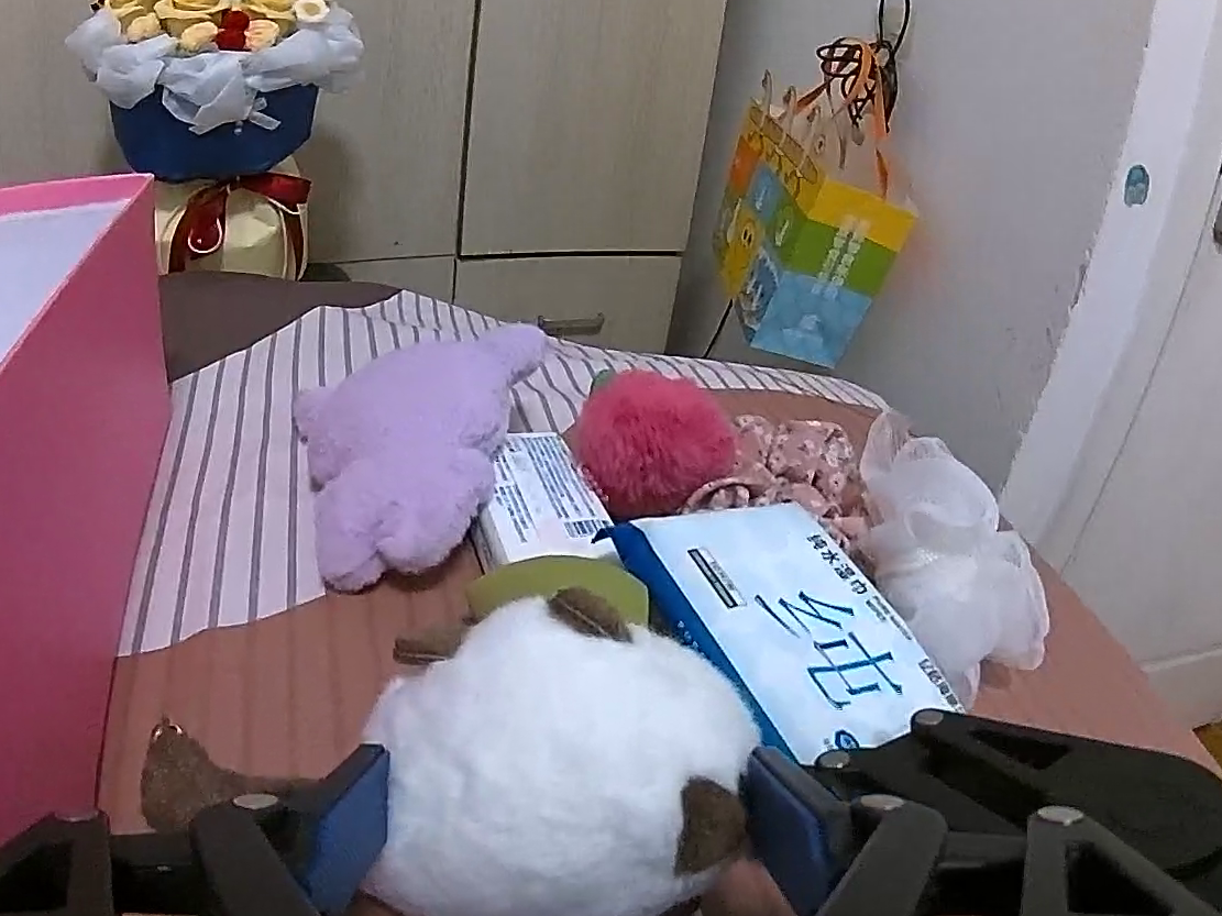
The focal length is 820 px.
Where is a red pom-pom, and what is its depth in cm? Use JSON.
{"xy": [647, 441], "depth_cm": 27.0}
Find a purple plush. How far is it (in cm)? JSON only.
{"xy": [402, 441], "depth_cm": 25.7}
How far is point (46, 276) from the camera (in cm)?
26.6
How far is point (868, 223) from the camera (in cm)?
66.1
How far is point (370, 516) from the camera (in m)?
0.244
